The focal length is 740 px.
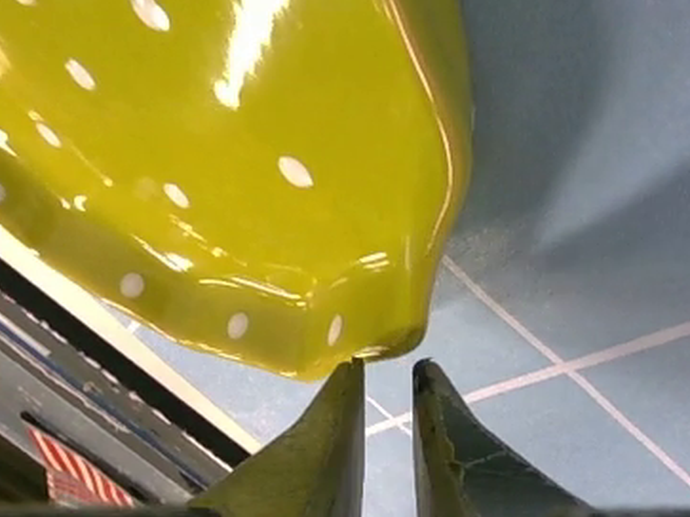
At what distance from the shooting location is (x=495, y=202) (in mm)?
133

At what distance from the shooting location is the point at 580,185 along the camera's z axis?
0.12 metres

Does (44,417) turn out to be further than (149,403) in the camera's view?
Yes

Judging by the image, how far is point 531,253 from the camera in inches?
5.41

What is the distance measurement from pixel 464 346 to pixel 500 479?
9.0cm

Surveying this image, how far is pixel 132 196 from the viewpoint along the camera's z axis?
0.20 meters

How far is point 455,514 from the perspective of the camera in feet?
0.24

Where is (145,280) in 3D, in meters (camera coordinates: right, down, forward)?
(-0.054, 0.006, 0.207)

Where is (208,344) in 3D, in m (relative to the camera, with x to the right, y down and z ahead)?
(-0.036, 0.023, 0.198)

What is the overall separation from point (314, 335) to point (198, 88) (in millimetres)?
64

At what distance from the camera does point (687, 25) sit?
91mm

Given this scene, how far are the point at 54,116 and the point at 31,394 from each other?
40.1 cm

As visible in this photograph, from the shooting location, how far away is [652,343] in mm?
136

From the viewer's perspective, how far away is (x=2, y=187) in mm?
211

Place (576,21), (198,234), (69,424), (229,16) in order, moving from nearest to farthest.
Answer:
(576,21)
(229,16)
(198,234)
(69,424)

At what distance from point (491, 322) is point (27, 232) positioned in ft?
0.44

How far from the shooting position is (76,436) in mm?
561

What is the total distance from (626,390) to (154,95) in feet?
0.38

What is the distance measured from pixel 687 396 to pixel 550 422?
4.2 centimetres

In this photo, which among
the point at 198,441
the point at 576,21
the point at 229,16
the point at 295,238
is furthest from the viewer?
the point at 198,441

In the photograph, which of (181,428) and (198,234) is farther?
(181,428)

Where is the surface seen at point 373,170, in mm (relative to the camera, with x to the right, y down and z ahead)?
(5, -16, 132)

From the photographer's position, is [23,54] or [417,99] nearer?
[417,99]
